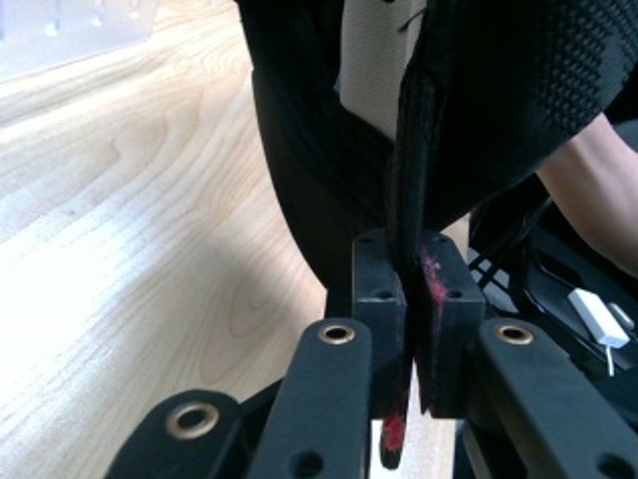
Operator: Could you estimate how far the spot at pixel [433, 312] is from the camera? Give it in m. Tell me briefly.
Robot: Roughly 0.077 m from the viewpoint.
Operator: Guess how far the cap near [492, 89] is from the lens. Give it in m. Tell me briefly.
Robot: Maybe 0.082 m.
Operator: Please tell me whether the spot at pixel [387, 302] or the spot at pixel [216, 39] is farther from the camera. Tell me briefly.
Robot: The spot at pixel [216, 39].
Operator: Is the separation between the spot at pixel [168, 341] and the camera under 0.5 m?
Robot: yes
Operator: Looking at this photo, what's the depth of the spot at pixel [616, 337]? Give it in m. Tell me briefly.
Robot: Roughly 0.820 m from the viewpoint.
Operator: Quick check: how far is the spot at pixel [616, 337] from the spot at pixel [387, 302]? Give it in m. Tell me briefly.
Robot: Somewhere around 0.962 m.
Operator: Where along the depth axis is the spot at pixel [530, 51], counting from the camera? Give it in m. Answer in a sentence.
Robot: It's about 0.076 m away.
Operator: Quick one: depth of the spot at pixel [409, 198]? Give it in m. Tell me briefly.
Robot: Around 0.089 m.
